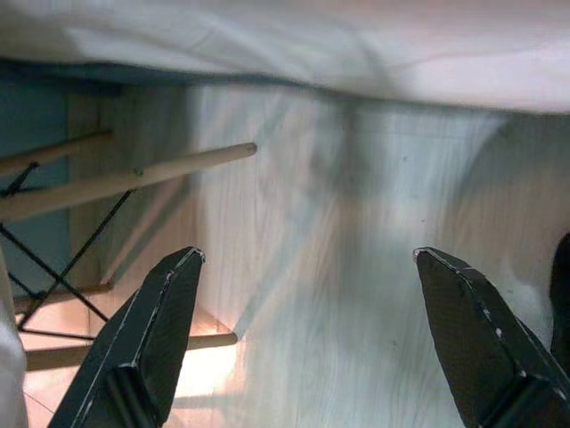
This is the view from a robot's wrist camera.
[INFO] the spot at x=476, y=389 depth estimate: 77 millimeters.
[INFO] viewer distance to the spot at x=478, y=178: 502 millimeters.
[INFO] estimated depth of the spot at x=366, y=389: 588 millimeters.
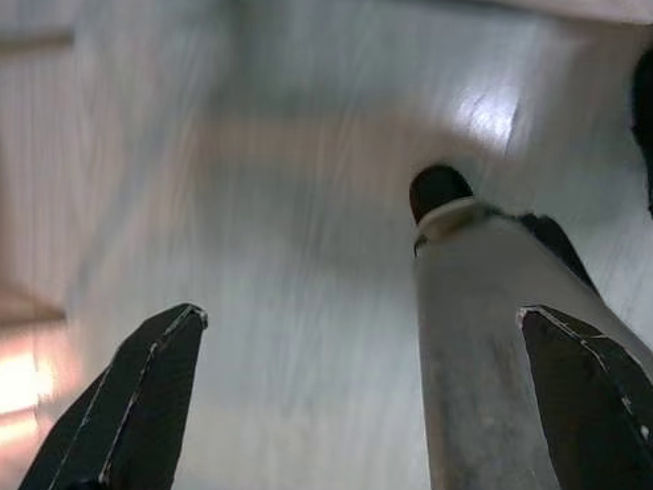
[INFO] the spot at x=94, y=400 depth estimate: 75 millimeters.
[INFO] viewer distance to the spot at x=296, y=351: 712 millimeters.
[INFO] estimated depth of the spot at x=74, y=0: 623 millimeters.
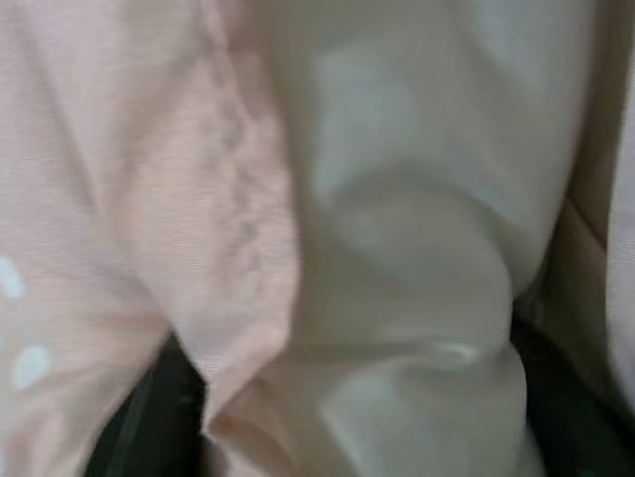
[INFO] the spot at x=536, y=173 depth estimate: 75 millimeters.
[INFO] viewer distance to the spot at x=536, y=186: 75 millimeters.
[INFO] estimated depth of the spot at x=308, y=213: 64 millimeters.
